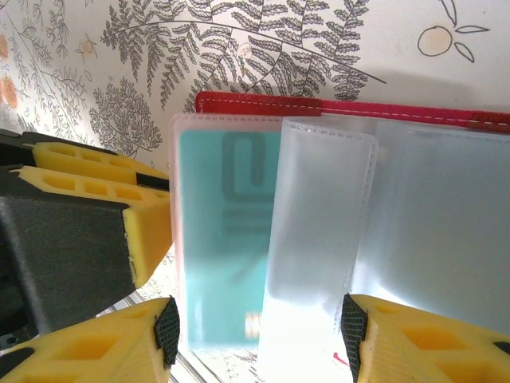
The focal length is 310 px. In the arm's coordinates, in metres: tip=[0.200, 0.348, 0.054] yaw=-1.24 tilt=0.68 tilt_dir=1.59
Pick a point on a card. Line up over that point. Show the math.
Card: pixel (219, 240)
Spot straight below the gripper: (283, 291)
Error right in the picture ≈ -0.024 m
Error up in the picture ≈ 0.014 m
Picture right, in the arm's axes = (cos(yaw), sin(yaw)) = (cos(-1.24), sin(-1.24)) = (0.325, -0.946)
Picture up, in the arm's axes = (-sin(yaw), cos(yaw)) = (0.946, 0.325)
Move = error right × picture right + error up × picture up = -0.024 × (0.325, -0.946) + 0.014 × (0.946, 0.325) = (0.005, 0.027) m
New position = tip + move = (0.200, 0.348) + (0.005, 0.027) = (0.205, 0.375) m
Length of the move = √(0.005² + 0.027²) = 0.027 m
Lined up to begin with (within 0.02 m)? 0.027 ≥ 0.02, so no
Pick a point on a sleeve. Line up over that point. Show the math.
Sleeve: pixel (314, 223)
Spot straight below the gripper: (283, 291)
Error right in the picture ≈ 0.008 m
Error up in the picture ≈ 0.025 m
Picture right, in the arm's axes = (cos(yaw), sin(yaw)) = (cos(-1.24), sin(-1.24)) = (0.325, -0.946)
Picture up, in the arm's axes = (-sin(yaw), cos(yaw)) = (0.946, 0.325)
Move = error right × picture right + error up × picture up = 0.008 × (0.325, -0.946) + 0.025 × (0.946, 0.325) = (0.026, 0.001) m
New position = tip + move = (0.200, 0.348) + (0.026, 0.001) = (0.226, 0.349) m
Length of the move = √(0.026² + 0.001²) = 0.026 m
Lined up to begin with (within 0.02 m)? 0.026 ≥ 0.02, so no
